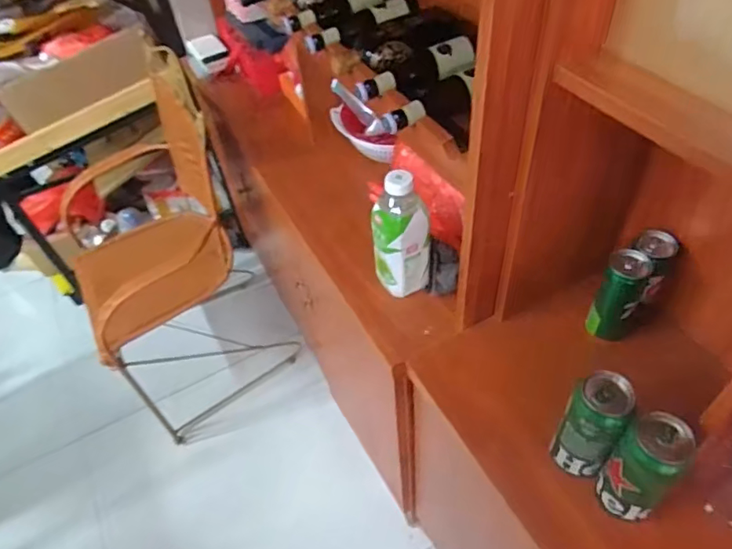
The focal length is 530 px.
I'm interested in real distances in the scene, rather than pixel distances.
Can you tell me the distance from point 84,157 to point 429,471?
1492 millimetres

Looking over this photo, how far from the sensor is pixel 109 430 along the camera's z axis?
1587 mm

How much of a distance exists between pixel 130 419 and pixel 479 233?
1336 mm

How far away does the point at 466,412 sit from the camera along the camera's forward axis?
0.733 meters

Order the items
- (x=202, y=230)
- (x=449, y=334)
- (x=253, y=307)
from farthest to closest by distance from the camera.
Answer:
(x=253, y=307)
(x=202, y=230)
(x=449, y=334)

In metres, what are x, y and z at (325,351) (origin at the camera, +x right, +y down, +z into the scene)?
(-0.111, 0.217, 1.488)

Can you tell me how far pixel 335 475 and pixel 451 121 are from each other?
3.739 feet

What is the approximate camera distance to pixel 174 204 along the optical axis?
72.42 inches

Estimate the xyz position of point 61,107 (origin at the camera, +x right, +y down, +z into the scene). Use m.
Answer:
(-0.833, -0.457, 1.457)

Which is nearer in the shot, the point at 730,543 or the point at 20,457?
the point at 730,543

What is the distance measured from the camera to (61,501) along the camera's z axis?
1.483 m

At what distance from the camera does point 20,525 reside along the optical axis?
1.444 meters

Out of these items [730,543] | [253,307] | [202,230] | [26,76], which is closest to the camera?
[730,543]

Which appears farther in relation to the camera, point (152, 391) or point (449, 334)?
point (152, 391)

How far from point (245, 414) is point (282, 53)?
1032mm

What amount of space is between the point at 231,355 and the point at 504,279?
3.731 ft

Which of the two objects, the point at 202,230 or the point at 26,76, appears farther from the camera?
the point at 26,76

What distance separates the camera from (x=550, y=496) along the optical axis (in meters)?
0.642

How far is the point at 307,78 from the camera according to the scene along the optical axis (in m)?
1.066

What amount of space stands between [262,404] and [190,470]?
0.271 meters

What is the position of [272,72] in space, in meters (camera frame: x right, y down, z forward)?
(-0.231, -0.502, 1.319)

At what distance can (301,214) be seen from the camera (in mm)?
988

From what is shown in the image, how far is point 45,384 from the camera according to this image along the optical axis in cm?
166.9
